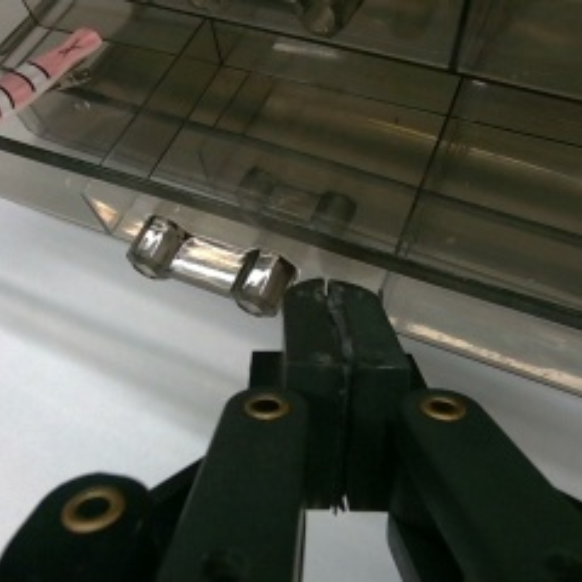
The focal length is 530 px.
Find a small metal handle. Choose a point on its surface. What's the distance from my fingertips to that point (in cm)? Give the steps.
Where the fingertips would meet: at (322, 321), depth ≈ 11.2 cm
Small metal handle: at (250, 275), depth ≈ 9.8 cm
Ahead = object depth - fingertip depth = 9.8 - 11.2 = -1.4 cm
Right of the fingertips ≈ -1.4 cm
Down from the fingertips ≈ -0.9 cm
Total distance = sqrt(ahead^2 + right^2 + down^2) = sqrt((-1.4)^2 + (-1.4)^2 + (-0.9)^2) = 2.2 cm
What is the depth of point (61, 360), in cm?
16.2
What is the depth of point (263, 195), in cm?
16.0
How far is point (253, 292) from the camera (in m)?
0.097
